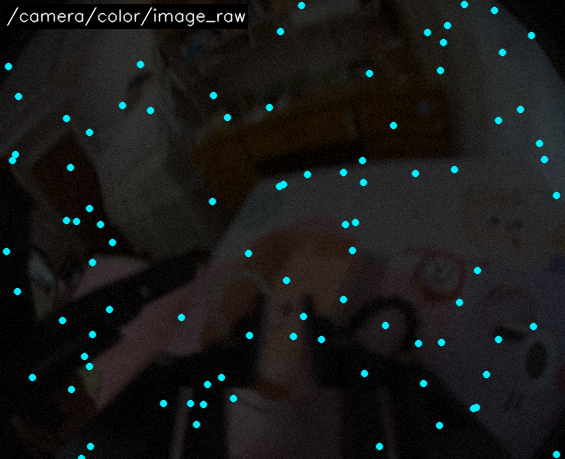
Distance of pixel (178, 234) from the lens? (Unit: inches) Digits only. 57.4
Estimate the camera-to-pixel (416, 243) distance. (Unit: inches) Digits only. 9.1
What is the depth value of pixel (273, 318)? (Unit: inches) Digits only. 9.7
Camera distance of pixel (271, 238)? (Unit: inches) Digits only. 11.1
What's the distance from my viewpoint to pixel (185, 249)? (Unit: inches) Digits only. 62.5
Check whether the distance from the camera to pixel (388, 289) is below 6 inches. No.
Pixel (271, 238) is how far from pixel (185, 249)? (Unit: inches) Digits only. 59.4
